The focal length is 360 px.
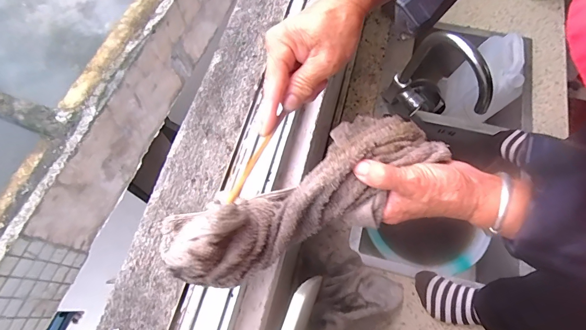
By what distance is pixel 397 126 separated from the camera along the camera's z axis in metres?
0.333

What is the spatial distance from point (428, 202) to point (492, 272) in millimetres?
707

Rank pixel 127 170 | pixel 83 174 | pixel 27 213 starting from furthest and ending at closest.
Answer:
1. pixel 127 170
2. pixel 83 174
3. pixel 27 213

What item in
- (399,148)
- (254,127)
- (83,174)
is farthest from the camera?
(83,174)

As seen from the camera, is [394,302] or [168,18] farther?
[168,18]

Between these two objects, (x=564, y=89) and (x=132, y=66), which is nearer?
(x=564, y=89)

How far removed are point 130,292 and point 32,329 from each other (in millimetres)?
2192

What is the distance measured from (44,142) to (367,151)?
229.9 cm

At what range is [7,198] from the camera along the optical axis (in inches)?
74.82

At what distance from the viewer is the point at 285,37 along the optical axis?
0.287 m

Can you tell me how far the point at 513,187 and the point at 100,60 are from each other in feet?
8.269

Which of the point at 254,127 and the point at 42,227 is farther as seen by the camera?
the point at 42,227

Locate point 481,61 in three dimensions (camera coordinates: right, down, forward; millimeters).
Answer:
(349, -192, 664)

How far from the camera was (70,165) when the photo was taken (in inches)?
77.62

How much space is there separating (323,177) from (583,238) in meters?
0.192

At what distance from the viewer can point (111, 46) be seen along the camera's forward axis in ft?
7.625

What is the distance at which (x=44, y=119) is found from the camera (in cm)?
215.9

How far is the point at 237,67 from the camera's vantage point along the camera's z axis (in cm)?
55.9

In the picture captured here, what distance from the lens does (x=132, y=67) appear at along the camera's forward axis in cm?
220.9

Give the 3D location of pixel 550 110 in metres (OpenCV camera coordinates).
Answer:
(0.684, -0.145, 0.956)

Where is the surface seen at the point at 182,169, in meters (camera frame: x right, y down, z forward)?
(-0.152, 0.007, 0.496)

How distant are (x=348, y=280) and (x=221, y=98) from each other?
44.6 centimetres

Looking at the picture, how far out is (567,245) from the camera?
0.840 ft
